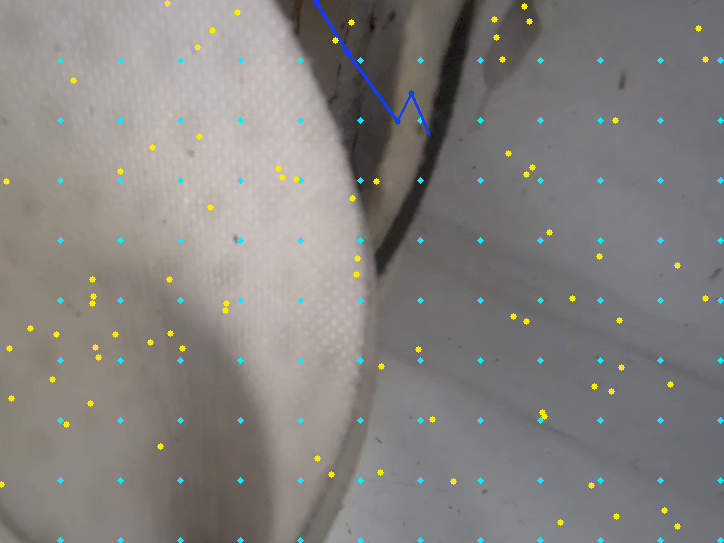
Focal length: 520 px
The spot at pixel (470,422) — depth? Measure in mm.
approximately 187 millimeters
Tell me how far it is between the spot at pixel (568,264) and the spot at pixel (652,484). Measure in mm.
approximately 70 millimeters
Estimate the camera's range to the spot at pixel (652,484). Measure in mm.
approximately 195 millimeters
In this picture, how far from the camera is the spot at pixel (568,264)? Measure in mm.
approximately 189 millimeters
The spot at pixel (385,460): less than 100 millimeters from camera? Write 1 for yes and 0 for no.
0
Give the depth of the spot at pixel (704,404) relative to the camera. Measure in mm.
approximately 196 millimeters
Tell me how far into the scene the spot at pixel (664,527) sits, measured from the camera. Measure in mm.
approximately 195 millimeters
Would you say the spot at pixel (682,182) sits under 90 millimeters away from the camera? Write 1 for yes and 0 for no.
0
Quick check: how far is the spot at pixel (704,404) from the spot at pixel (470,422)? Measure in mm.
approximately 68 millimeters
